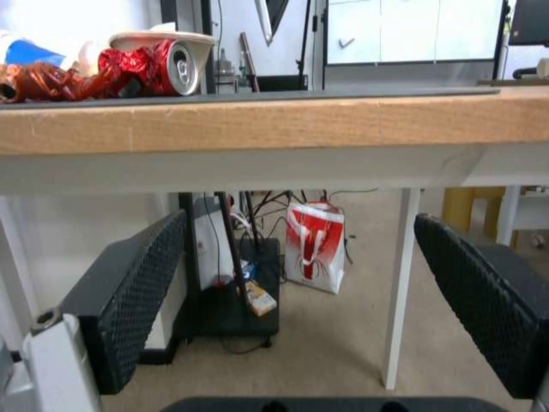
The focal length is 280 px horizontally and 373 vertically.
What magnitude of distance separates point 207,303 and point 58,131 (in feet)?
3.674

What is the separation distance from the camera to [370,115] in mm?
171

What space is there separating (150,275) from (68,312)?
0.024 meters

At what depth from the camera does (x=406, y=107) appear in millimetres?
169

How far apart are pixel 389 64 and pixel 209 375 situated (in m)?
2.417

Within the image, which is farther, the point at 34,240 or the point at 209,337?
the point at 209,337

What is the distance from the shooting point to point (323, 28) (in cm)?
246.4

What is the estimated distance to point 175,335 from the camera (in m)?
1.117

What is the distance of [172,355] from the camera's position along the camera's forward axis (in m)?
1.097

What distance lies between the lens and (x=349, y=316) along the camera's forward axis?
1.276 meters

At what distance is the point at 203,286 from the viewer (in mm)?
1217

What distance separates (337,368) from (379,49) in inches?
85.36

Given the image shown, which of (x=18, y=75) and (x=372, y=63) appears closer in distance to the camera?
(x=18, y=75)

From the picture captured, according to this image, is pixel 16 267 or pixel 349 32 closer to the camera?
pixel 16 267

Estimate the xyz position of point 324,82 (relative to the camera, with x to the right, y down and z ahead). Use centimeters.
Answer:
(48.9, -92.8, 269.8)

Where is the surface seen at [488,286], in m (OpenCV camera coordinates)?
(0.064, 0.017, 0.082)

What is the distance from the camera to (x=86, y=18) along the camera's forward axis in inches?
29.29
